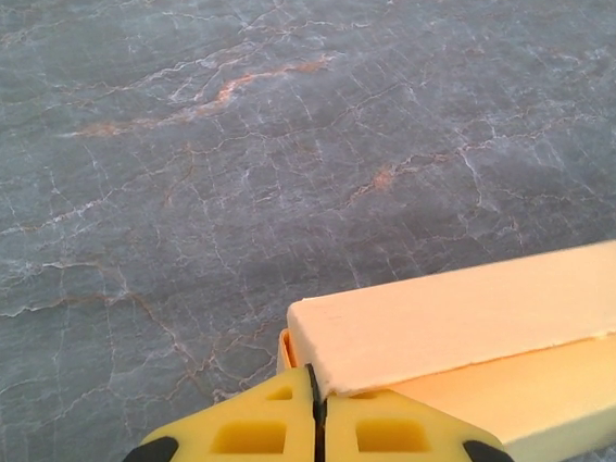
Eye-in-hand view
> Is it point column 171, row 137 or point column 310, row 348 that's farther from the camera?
Point column 171, row 137.
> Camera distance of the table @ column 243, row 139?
About 10 inches.
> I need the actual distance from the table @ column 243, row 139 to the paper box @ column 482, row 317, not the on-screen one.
About 7 inches.
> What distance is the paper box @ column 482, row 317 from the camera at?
About 4 inches.
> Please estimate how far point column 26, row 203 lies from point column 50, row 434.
About 4 inches.
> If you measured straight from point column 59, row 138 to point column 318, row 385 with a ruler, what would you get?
About 9 inches.
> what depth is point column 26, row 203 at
About 9 inches.
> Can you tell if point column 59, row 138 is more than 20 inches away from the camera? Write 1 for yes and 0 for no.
0
